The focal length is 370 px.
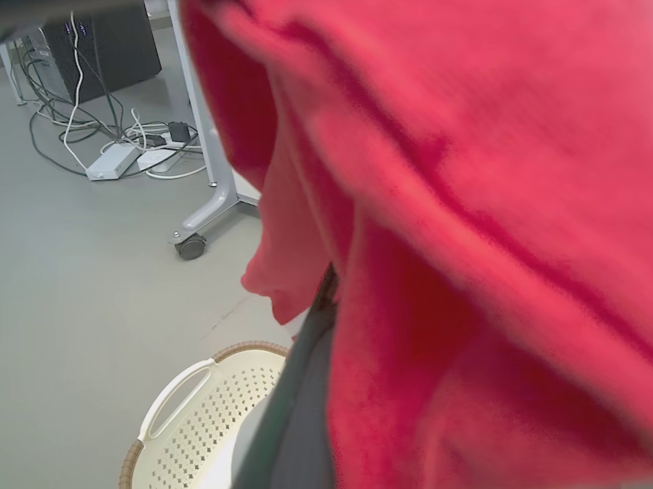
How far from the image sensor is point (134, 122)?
4.661ft

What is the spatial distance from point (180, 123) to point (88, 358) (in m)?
0.901

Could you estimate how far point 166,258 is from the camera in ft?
2.861

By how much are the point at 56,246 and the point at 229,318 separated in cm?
51.0

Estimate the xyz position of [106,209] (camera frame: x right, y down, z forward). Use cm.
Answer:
(-59.2, -9.5, 102.6)

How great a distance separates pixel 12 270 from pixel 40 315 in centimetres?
19.2

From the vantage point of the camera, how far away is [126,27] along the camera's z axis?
1.688m

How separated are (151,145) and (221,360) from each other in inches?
40.23

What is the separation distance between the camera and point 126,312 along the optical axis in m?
0.755

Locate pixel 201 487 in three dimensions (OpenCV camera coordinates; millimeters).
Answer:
(-168, 328, 500)

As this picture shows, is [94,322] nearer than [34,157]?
Yes

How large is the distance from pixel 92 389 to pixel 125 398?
0.064 metres

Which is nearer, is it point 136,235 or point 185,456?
point 185,456

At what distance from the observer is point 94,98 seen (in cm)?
163.5

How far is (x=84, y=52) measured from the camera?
5.018 feet

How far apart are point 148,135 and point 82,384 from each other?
3.068ft

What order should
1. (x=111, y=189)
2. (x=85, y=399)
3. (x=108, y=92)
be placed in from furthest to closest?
(x=108, y=92), (x=111, y=189), (x=85, y=399)

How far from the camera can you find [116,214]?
1.009m

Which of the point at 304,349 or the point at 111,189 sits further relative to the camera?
the point at 111,189

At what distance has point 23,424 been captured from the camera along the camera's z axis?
594 mm

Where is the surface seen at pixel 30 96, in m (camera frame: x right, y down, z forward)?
(-1.283, -0.646, 1.630)

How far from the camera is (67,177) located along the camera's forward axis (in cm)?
116.6

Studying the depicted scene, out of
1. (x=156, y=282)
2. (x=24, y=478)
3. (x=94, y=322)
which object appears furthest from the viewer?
(x=156, y=282)
